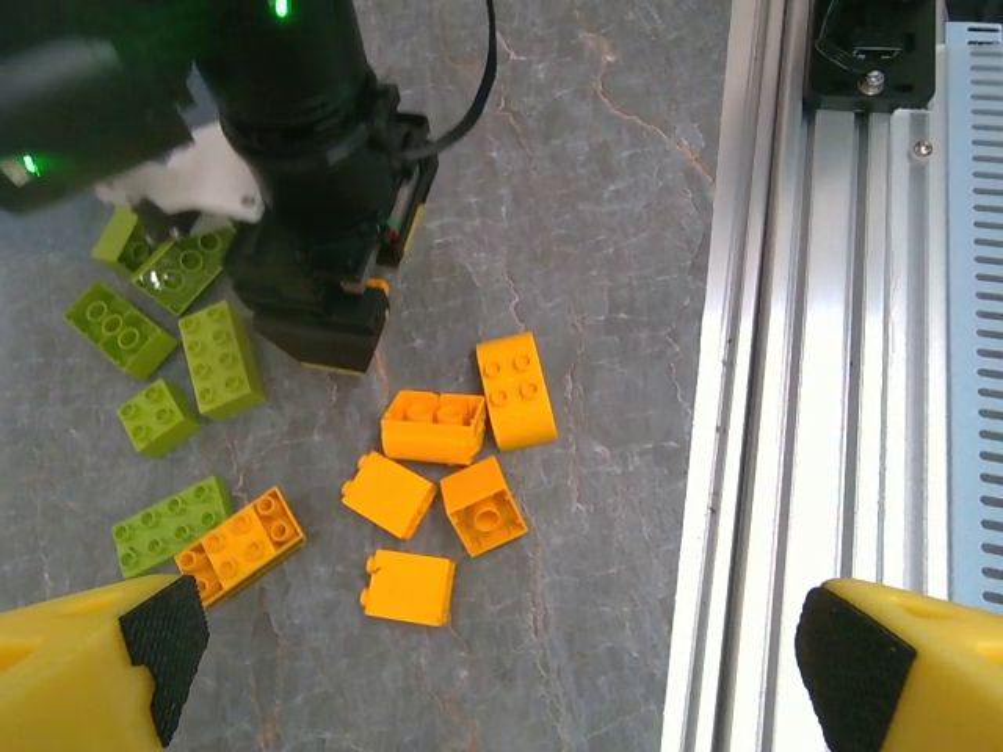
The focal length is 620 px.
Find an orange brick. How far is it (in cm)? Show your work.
Position in the image: (481, 509)
Opposite edges: (464, 469), (498, 546)
Apparent size = √((498 - 464)² + (546 - 469)²) = 84 px
Actual size ≈ 4.2 cm
Depth = focal length × actual size / apparent size = 620 × 4.2 / 84 = 31.0 cm
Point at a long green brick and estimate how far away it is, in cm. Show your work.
Position in the image: (130, 340)
Opposite edges: (104, 351), (136, 309)
Apparent size = √((136 - 104)² + (351 - 309)²) = 53 px
Actual size ≈ 3.1 cm
Depth = focal length × actual size / apparent size = 620 × 3.1 / 53 = 36.3 cm
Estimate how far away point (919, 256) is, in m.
0.335
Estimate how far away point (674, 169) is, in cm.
37.5
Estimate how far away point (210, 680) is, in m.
0.314
